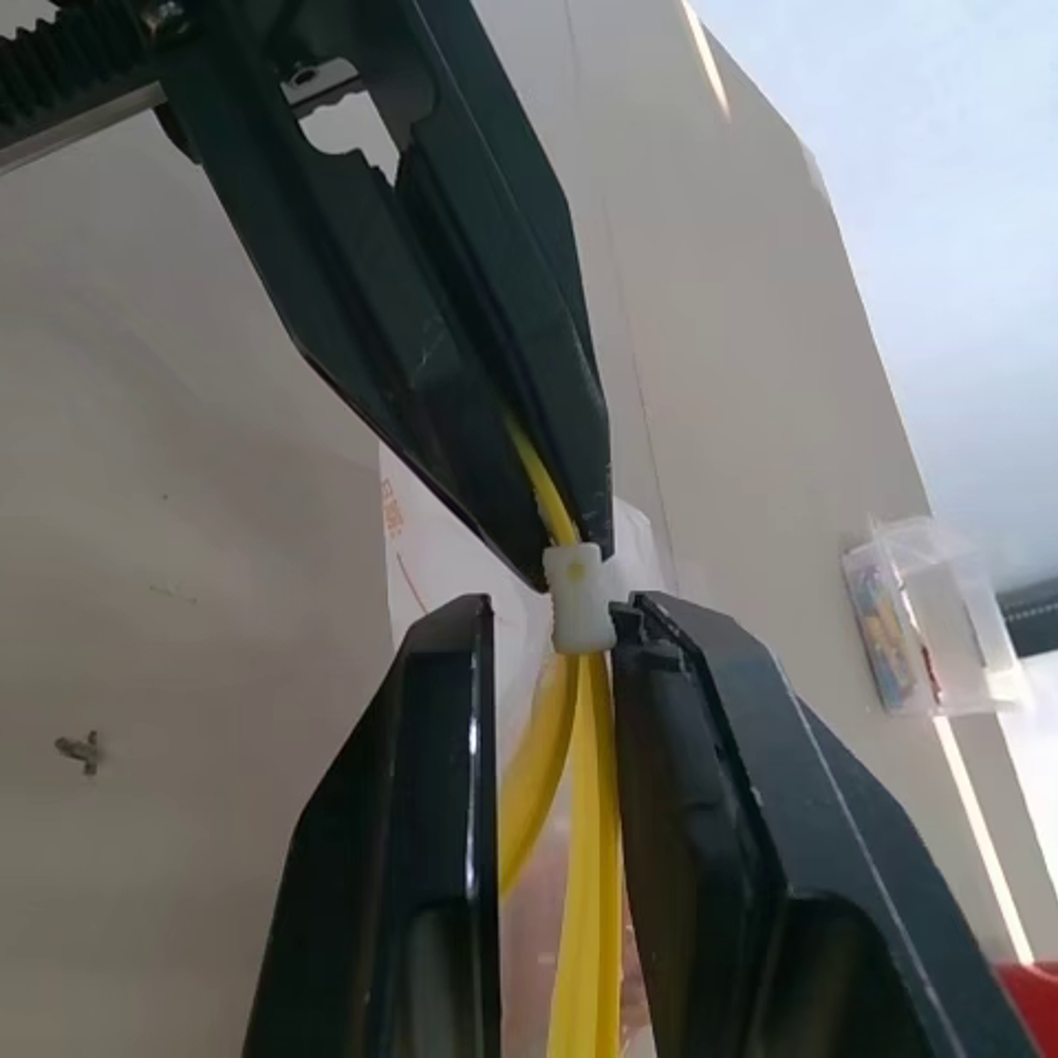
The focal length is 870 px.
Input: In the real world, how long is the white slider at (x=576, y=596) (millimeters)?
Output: 11 mm.
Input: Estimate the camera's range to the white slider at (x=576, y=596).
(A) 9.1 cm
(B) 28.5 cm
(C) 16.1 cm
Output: A
